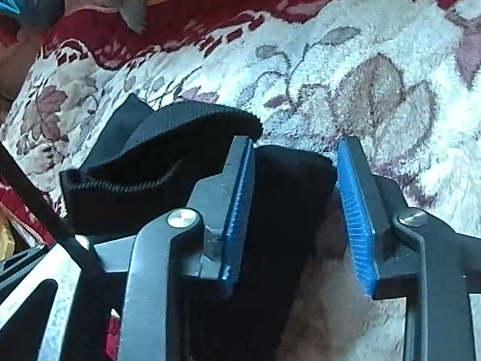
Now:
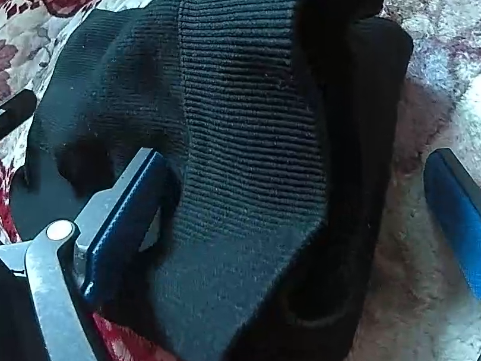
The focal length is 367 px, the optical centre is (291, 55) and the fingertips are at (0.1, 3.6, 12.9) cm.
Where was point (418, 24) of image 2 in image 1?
[365, 146]
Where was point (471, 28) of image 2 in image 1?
[399, 157]
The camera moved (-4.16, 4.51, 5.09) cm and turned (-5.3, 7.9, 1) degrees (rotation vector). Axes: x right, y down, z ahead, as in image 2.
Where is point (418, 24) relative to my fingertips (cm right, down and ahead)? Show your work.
Match in image 1: (365, 146)
Lens distortion: small
Without the rotation = (365, 146) rotated by (5.3, -7.9, -1) degrees = (314, 109)
Shift in x = 314 − 418 = -104 px
Pixels from centre = 314 − 291 = 23 px
Depth = (focal length × move right − pixels from centre × move ahead) ÷ shift = (367 × (-4.16) − 23 × 5.09) ÷ (-104) = (-1526.72 − 117.07) ÷ (-104) = -1643.79 ÷ (-104) = 15.8 cm
Right of the camera ≈ 5.8 cm
Down from the camera ≈ -1.4 cm
From the fingertips = (right, down, depth) − fingertips = (5.8, -1.4, 15.8) − (0.1, 3.6, 12.9) = (5.7, -5.0, 2.9) cm
If I closed now, would that point be between the fingertips? no
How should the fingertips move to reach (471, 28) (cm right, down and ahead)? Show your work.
Match in image 1: (399, 157)
Lens distortion: large, but it mostly cancels out here
Without the rotation = (399, 157) rotated by (5.3, -7.9, -1) degrees = (346, 117)
Shift in x = 346 − 471 = -125 px
Pixels from centre = 346 − 291 = 55 px
Depth = (focal length × move right − pixels from centre × move ahead) ÷ shift = (367 × (-4.16) − 55 × 5.09) ÷ (-125) = (-1526.72 − 279.95) ÷ (-125) = -1806.67 ÷ (-125) = 14.5 cm
Right of the camera ≈ 7.8 cm
Down from the camera ≈ -1.2 cm
From the fingertips = (right, down, depth) − fingertips = (7.8, -1.2, 14.5) − (0.1, 3.6, 12.9) = (7.7, -4.8, 1.6) cm
If I closed now, would that point be between the fingertips? no
